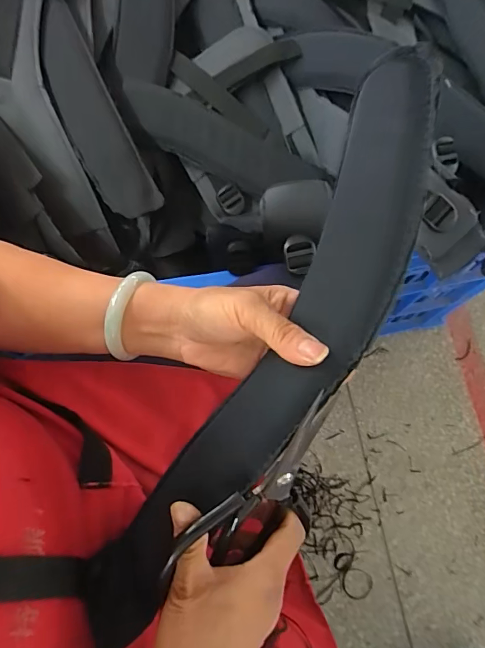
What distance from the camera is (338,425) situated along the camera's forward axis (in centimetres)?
82.2

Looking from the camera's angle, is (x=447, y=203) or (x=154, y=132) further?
(x=154, y=132)

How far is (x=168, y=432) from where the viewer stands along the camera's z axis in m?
0.37

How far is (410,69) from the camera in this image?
27.9cm

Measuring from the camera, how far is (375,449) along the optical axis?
0.82m

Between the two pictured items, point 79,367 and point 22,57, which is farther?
point 22,57

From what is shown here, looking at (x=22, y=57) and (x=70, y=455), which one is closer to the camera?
(x=70, y=455)

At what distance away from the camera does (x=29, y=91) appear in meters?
0.51

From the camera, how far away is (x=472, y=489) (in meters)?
0.79

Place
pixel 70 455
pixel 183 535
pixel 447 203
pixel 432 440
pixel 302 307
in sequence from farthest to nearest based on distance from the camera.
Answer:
pixel 432 440, pixel 447 203, pixel 70 455, pixel 302 307, pixel 183 535

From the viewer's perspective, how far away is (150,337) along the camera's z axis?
0.31 meters

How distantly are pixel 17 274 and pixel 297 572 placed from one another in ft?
1.41

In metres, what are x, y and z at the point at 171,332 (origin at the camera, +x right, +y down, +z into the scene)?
(-0.051, 0.007, 0.303)

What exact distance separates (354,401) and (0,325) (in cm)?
68.6

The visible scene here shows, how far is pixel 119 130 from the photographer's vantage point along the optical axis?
0.51 m

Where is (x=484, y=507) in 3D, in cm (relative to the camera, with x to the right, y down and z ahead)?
(47.1, 35.7, 77.6)

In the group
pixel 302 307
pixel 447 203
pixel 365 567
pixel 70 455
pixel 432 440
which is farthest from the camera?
pixel 432 440

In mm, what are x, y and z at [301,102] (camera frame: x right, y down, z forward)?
(75, -277, 550)

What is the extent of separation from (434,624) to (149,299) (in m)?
0.80

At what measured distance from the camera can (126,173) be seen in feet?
1.68

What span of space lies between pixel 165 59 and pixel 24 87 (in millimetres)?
175

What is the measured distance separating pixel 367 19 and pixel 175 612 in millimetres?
693

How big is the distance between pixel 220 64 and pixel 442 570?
899 millimetres
